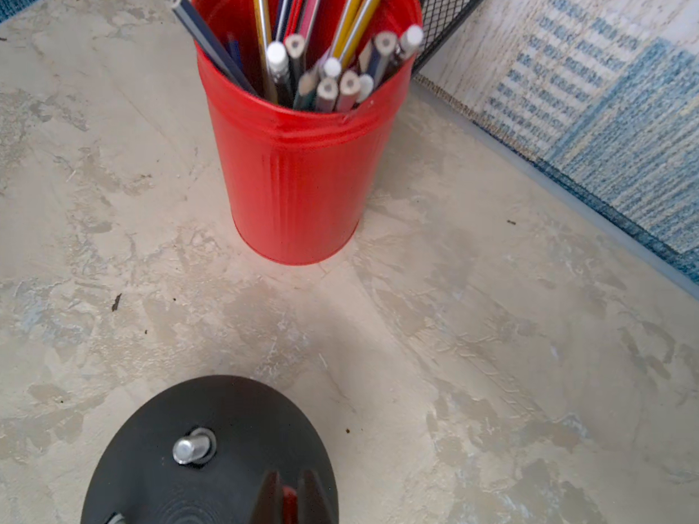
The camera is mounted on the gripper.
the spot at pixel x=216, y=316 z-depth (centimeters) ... 27
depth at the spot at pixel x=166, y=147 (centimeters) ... 31
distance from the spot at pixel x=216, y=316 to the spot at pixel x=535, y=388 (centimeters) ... 23
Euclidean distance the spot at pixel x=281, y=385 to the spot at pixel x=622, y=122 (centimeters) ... 31
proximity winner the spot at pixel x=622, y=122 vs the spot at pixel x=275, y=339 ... spot at pixel x=275, y=339
